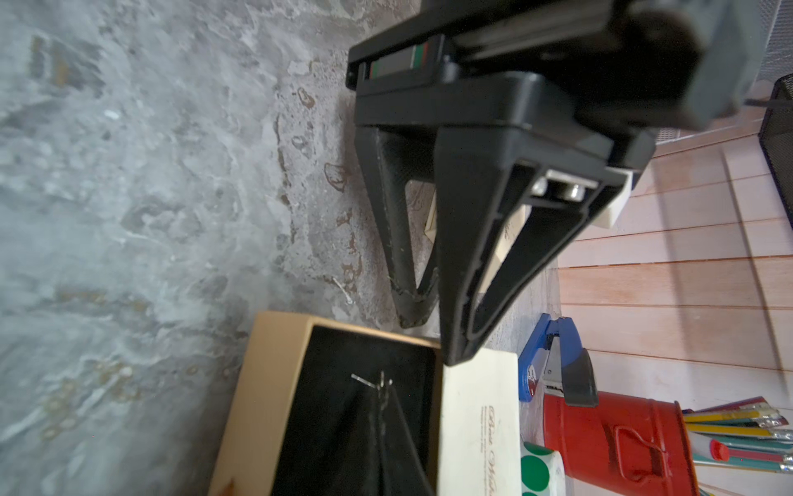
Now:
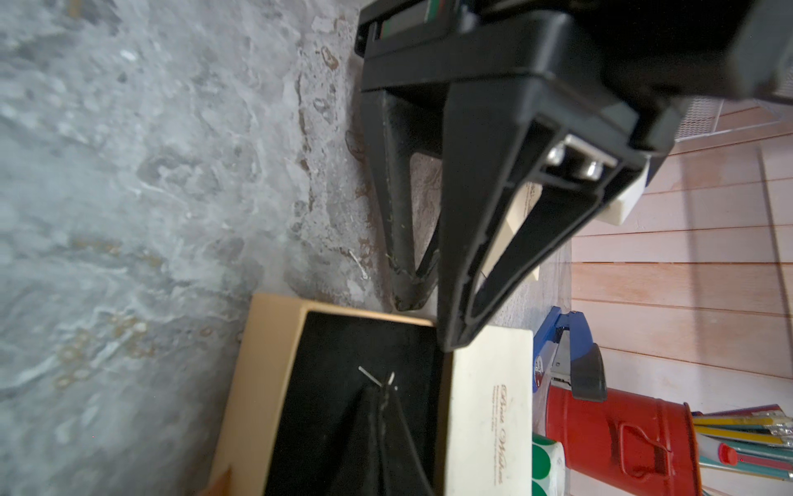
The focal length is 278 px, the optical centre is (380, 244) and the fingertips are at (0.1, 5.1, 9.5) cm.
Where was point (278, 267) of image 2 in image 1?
[262, 300]
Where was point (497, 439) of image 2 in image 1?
[486, 461]
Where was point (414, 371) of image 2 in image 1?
[405, 390]
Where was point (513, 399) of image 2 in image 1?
[500, 421]
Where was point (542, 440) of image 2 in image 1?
[540, 450]
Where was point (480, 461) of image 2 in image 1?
[471, 482]
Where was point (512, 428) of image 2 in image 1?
[501, 450]
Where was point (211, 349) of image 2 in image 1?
[198, 387]
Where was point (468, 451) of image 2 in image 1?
[459, 472]
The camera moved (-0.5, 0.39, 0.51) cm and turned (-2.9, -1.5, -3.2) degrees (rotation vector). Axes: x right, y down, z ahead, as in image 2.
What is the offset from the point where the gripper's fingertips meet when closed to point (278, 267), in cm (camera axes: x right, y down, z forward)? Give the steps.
Same point in image 1: (262, 300)
Lens distortion: small, but non-square pixels can throw off triangulation
Depth by eye ≈ 9.3 cm
Right of the camera = (x - centre x) × depth / focal length = (278 - 380) × 9.3 / 278 = -3.4 cm
Down from the camera = (y - centre y) × depth / focal length = (267 - 244) × 9.3 / 278 = 0.8 cm
From the fingertips = (right, down, depth) - fingertips = (-3.4, 0.8, 9.3) - (0.1, 5.1, 9.5) = (-3.5, -4.3, -0.2) cm
If I closed now, would that point be between the fingertips? no
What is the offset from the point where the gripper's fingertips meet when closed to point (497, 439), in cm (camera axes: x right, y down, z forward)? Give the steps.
Same point in image 1: (486, 461)
Lens distortion: small, but non-square pixels can throw off triangulation
Depth by eye ≈ 12.6 cm
Right of the camera ≈ 5.3 cm
Down from the camera ≈ 8.3 cm
From the fingertips = (right, down, depth) - fingertips = (5.3, 8.3, 12.6) - (0.1, 5.1, 9.5) = (5.2, 3.2, 3.1) cm
If I closed now, would that point be between the fingertips? no
